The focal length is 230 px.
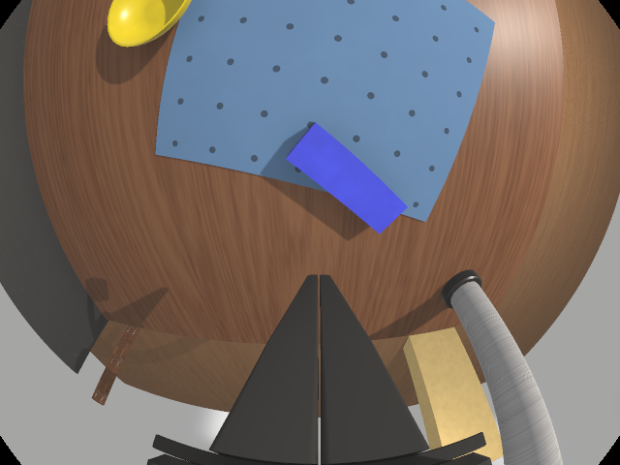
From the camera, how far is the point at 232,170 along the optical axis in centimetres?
27.8

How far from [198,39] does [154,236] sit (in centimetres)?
30.7

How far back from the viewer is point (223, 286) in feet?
1.244

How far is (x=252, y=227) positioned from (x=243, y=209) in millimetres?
29

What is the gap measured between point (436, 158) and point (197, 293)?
1.495ft

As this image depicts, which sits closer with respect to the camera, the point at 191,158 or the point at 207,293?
the point at 191,158

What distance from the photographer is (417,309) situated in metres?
0.420

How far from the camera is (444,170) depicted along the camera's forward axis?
0.903 feet

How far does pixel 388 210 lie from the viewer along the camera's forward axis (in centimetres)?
27.7

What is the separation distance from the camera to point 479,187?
0.943ft

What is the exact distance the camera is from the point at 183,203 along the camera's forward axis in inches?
11.79

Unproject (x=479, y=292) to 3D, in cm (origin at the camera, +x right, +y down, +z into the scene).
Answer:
(30.7, 10.8, 33.1)

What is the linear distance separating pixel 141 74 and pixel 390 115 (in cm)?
33.5

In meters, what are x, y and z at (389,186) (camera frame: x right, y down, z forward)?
(0.106, -0.061, 0.289)

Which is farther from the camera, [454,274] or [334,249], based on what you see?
[454,274]

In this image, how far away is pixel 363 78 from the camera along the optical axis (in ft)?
0.723

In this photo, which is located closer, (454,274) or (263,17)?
(263,17)
